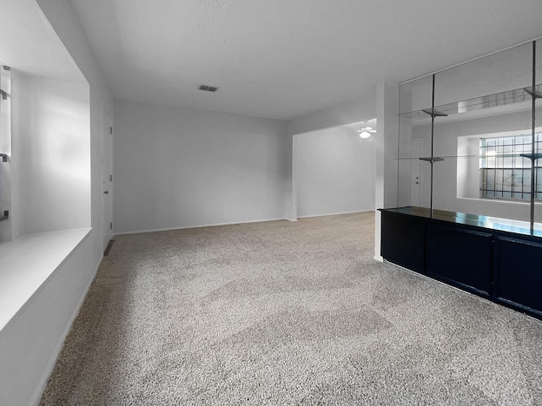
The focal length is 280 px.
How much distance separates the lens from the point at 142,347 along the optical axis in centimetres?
189

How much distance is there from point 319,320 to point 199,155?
15.1 ft

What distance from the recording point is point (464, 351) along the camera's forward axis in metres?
1.89

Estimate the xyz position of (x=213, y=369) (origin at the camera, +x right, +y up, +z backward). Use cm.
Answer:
(-36, -102, -169)

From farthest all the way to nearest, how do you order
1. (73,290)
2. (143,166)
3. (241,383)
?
(143,166) → (73,290) → (241,383)

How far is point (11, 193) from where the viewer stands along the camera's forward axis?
226cm

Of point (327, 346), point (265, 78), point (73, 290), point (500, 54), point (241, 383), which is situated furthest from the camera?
point (265, 78)

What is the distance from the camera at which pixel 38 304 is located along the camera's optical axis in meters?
1.54

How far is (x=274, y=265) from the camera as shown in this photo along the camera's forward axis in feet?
11.9

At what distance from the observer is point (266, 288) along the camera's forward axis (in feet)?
9.51

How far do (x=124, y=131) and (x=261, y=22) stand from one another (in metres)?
3.85

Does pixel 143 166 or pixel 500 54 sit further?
pixel 143 166

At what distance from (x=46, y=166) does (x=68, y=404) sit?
2038mm

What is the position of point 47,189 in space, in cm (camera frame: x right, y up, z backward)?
(-207, 13, -254)

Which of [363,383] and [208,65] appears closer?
[363,383]

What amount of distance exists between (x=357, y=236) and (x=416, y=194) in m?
1.58

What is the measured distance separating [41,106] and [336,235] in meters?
4.62

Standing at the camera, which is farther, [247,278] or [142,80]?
[142,80]

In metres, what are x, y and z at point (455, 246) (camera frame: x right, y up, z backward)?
(1.94, -0.46, -2.92)

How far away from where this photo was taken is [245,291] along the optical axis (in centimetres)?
284

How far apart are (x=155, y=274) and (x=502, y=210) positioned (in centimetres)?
391

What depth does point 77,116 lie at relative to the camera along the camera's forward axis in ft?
8.79

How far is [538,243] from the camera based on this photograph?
2333 millimetres
